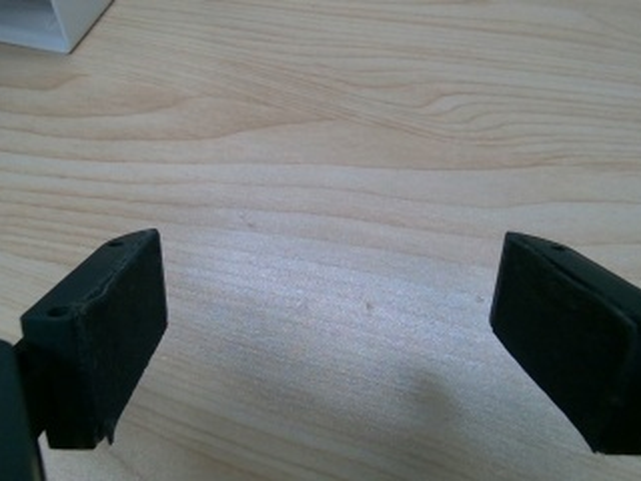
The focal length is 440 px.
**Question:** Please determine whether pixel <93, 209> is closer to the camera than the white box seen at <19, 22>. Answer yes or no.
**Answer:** yes

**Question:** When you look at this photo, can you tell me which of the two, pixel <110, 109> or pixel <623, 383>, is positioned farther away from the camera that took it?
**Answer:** pixel <110, 109>

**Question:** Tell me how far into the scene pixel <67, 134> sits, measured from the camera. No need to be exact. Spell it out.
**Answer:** sixteen centimetres

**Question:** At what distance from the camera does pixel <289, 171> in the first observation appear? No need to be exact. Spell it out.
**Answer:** sixteen centimetres

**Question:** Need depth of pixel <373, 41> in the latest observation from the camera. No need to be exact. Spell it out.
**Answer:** nineteen centimetres

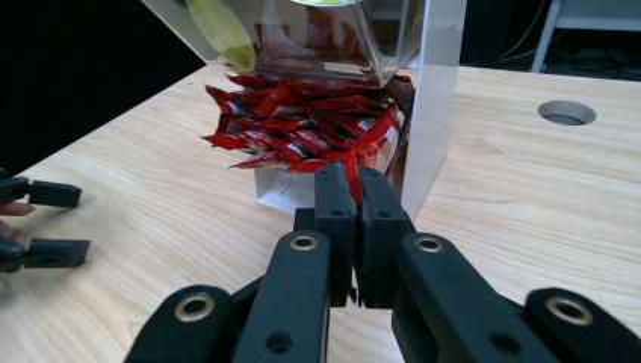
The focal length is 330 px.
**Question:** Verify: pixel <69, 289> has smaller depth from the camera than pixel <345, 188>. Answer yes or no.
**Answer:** no

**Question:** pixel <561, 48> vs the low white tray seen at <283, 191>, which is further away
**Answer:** pixel <561, 48>

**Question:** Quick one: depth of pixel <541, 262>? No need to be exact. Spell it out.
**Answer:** twenty-two centimetres

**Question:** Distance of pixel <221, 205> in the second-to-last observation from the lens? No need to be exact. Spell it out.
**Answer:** fifteen centimetres

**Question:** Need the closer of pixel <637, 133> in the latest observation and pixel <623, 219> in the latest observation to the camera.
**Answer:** pixel <623, 219> in the latest observation

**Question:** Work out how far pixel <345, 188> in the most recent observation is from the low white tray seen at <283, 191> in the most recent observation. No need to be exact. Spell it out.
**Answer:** twenty-two centimetres

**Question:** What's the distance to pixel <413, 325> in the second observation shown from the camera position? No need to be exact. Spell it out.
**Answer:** seven centimetres

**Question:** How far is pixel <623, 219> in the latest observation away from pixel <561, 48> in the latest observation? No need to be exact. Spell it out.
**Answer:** one hundred ninety-four centimetres

